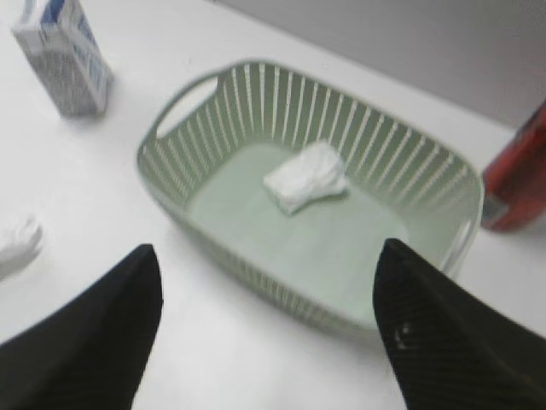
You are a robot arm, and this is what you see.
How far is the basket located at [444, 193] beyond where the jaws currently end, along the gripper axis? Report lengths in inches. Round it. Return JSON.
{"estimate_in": 6}
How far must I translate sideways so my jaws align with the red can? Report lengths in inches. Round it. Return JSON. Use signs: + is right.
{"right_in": 7}
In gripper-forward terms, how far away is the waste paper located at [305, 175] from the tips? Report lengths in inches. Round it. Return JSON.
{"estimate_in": 8}
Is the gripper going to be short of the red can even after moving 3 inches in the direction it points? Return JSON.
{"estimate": true}
